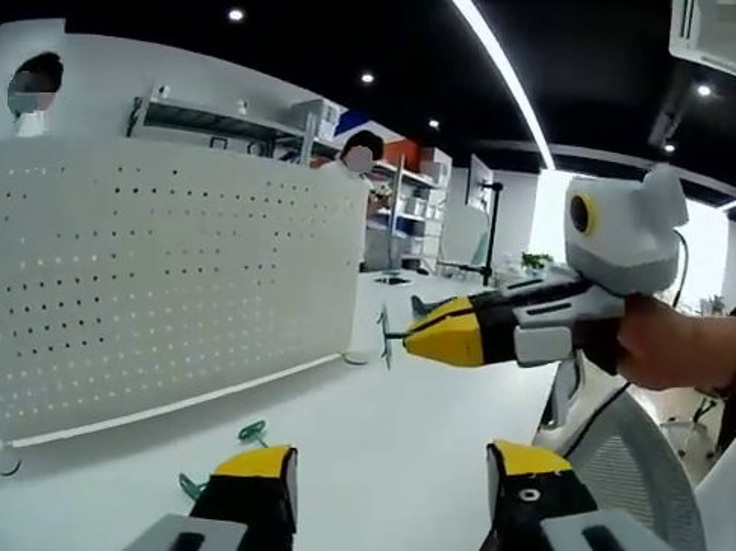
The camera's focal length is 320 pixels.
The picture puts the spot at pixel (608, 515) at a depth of 4.4cm.
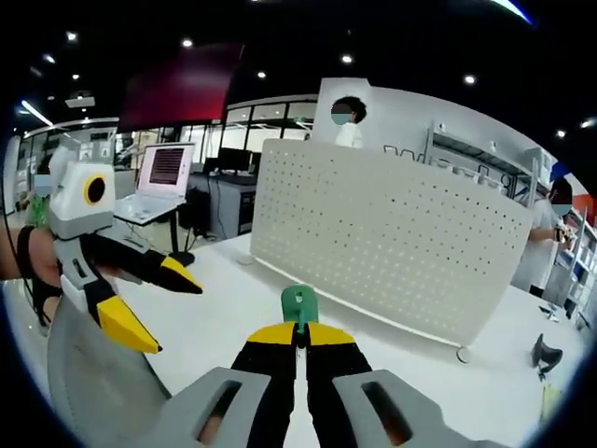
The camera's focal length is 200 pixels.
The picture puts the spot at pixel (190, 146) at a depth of 65.2cm.
